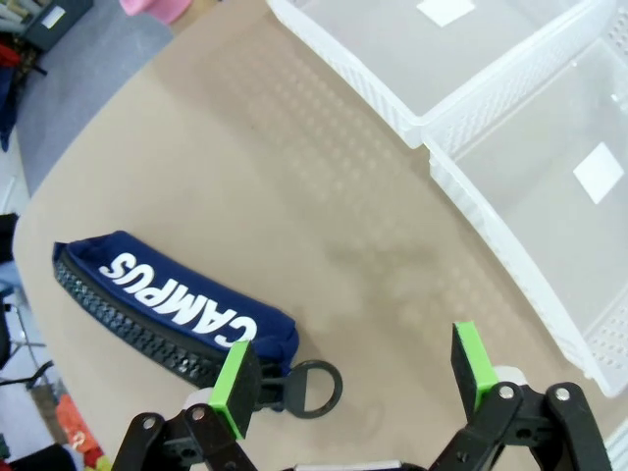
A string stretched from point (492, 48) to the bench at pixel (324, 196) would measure 208 millimeters.
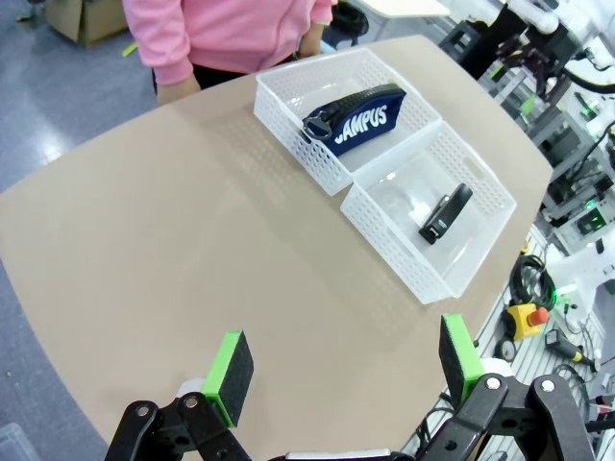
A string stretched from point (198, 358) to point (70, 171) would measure 306 millimeters.
